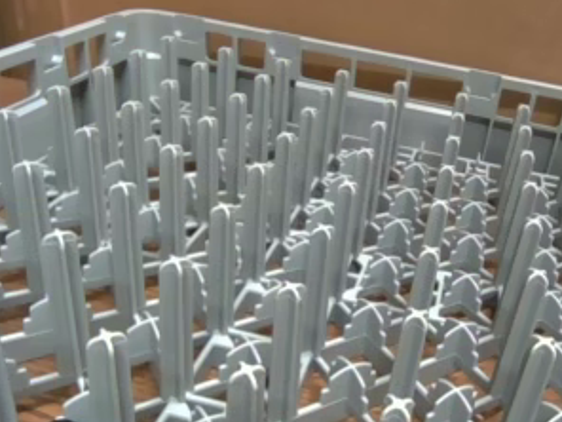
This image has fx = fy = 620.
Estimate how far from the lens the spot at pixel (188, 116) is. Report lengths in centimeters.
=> It's 59.1 cm away.
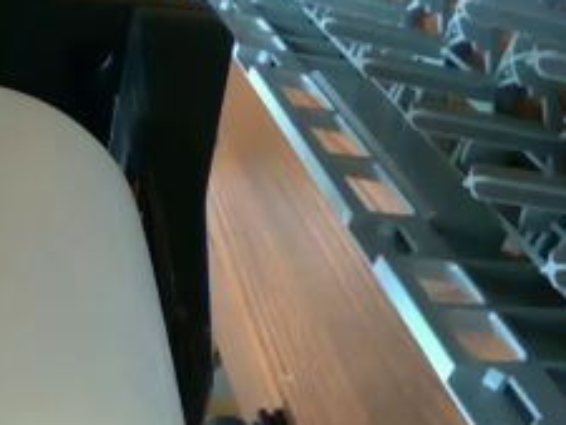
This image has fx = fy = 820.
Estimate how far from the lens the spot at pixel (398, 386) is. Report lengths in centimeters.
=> It's 50.7 cm away.
